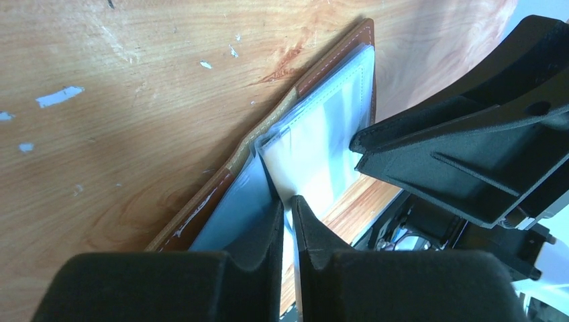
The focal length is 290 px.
<question>Would you say the point at (x=241, y=184) is behind the card holder at pixel (x=323, y=148), depth-wise, from the camera's view?</question>
<answer>No</answer>
<question>Tell me which of the point at (x=529, y=35) and the point at (x=355, y=254) sits nearer to the lens.</question>
<answer>point at (x=355, y=254)</answer>
<question>Which has the larger distance to the camera, the point at (x=508, y=132) or the point at (x=272, y=39)?</question>
<answer>point at (x=508, y=132)</answer>
<question>Give an estimate of the distance between the card holder at pixel (x=323, y=148) and the point at (x=301, y=168). Give it in centimeters. Digits only.</question>
<answer>1.6</answer>
<question>how far past the point at (x=47, y=151) is the point at (x=301, y=168), depth-wise
Give it in centimeters. Digits only.</question>
<answer>7.3</answer>
<question>What is the distance between the point at (x=47, y=151) and the point at (x=508, y=132), measured point to point in centimeters? Digits only.</question>
<answer>17.8</answer>
<question>Q: distance between the point at (x=241, y=184) and the point at (x=272, y=39) in centimeters? Digits only.</question>
<answer>5.5</answer>
